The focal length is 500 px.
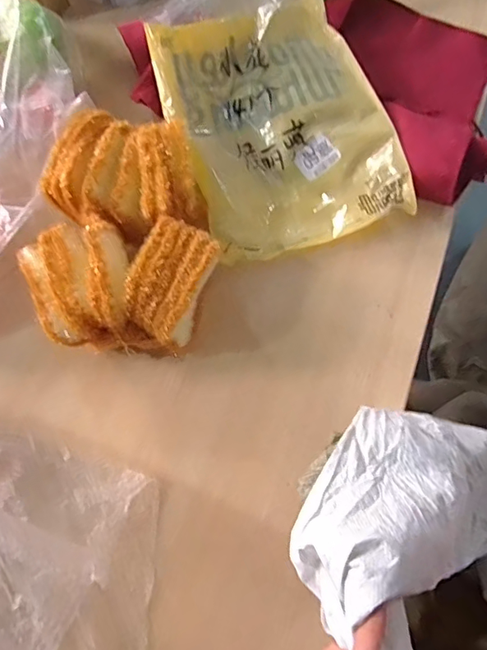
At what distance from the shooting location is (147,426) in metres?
0.628

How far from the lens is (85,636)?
1.765 feet

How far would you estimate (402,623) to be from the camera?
17.21 inches

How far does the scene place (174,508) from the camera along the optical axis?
0.597m

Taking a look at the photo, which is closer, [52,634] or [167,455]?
[52,634]

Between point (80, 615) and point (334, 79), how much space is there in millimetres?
781

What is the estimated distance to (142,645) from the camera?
0.550 m

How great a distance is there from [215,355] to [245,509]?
0.634 feet

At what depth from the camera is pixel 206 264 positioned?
1.936 ft

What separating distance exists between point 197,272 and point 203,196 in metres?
0.156

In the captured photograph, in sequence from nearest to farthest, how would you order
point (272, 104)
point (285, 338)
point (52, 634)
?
point (52, 634) → point (285, 338) → point (272, 104)

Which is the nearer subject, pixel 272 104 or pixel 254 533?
pixel 254 533

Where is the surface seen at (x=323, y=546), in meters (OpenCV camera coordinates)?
(0.070, 0.194, 0.444)

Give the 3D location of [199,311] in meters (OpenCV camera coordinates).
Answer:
(-0.060, -0.019, 0.674)

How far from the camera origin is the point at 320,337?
658mm

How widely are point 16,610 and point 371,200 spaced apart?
616 mm

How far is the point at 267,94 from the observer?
2.429 ft

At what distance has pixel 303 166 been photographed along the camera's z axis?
0.740 m

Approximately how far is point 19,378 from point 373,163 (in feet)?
1.862

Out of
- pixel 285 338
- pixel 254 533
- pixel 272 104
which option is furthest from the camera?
pixel 272 104

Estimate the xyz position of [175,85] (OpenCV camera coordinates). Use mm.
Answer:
(-99, -349, 715)

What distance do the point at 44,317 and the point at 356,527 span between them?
0.401m

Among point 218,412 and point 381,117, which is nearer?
point 218,412
